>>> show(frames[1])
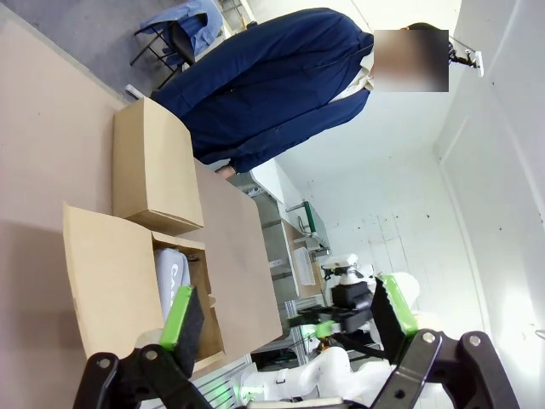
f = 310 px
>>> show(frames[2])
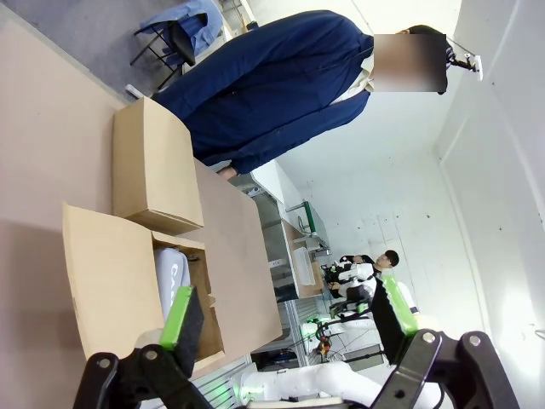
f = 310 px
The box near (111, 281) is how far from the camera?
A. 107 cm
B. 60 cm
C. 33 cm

C

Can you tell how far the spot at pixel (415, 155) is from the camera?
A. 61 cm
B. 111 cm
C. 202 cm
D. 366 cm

D

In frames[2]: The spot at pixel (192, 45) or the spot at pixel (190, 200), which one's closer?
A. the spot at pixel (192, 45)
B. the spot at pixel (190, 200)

B

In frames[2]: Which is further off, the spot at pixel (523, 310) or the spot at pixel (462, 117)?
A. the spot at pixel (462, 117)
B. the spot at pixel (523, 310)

A

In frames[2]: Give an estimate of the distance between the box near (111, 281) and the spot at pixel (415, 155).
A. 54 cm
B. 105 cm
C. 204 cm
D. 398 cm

D

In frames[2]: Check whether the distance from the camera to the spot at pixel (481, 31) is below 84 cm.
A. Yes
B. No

B

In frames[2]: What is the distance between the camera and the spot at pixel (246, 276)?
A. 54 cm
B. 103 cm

B

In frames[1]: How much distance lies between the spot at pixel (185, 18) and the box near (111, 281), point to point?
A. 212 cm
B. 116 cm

A

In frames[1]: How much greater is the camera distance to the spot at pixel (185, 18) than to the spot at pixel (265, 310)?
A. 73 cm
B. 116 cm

A

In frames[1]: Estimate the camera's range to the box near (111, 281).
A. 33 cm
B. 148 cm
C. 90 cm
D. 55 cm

A

